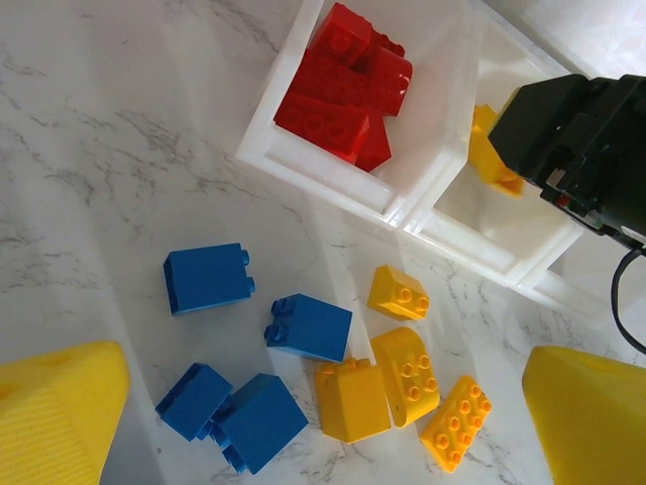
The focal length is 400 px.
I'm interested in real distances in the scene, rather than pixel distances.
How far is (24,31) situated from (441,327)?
1.113 feet

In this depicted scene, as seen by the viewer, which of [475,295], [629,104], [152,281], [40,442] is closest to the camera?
[40,442]

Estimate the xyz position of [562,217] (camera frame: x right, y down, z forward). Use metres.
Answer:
(0.183, -0.017, 0.297)

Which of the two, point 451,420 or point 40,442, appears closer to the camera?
point 40,442

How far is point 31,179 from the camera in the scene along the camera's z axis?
210mm

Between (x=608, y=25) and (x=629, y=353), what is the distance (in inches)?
15.39

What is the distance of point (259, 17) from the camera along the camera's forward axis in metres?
0.30

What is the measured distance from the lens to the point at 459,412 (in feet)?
0.95

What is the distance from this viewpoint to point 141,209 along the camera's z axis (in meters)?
0.23

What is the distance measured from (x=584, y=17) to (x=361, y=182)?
1.434 ft

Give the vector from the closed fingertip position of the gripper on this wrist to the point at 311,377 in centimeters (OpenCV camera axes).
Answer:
(-0.8, 5.9, 16.1)

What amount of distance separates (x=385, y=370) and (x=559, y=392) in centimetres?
19.8

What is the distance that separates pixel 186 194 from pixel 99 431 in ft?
0.59

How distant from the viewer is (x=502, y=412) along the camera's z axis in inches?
12.76

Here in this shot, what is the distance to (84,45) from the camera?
0.24 meters

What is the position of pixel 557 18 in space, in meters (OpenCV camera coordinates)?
(0.294, -0.276, 0.486)

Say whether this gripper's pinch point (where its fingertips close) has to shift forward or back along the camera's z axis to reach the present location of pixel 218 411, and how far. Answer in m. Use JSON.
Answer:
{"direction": "forward", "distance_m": 0.112}

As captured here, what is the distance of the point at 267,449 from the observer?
0.20m

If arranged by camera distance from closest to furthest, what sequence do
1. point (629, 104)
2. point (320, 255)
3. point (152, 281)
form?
1. point (629, 104)
2. point (152, 281)
3. point (320, 255)

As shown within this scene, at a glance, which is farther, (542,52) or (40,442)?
(542,52)

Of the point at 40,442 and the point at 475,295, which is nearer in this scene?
the point at 40,442

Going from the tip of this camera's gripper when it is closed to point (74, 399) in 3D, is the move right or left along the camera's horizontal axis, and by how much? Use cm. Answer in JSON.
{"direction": "left", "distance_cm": 5.0}

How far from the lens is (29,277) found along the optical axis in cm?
19.9

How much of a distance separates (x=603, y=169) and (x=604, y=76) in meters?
0.47

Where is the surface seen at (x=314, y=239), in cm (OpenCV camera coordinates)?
(-0.5, -0.1, 28.1)

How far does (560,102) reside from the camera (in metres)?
0.21

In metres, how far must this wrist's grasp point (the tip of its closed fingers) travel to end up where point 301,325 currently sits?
0.13
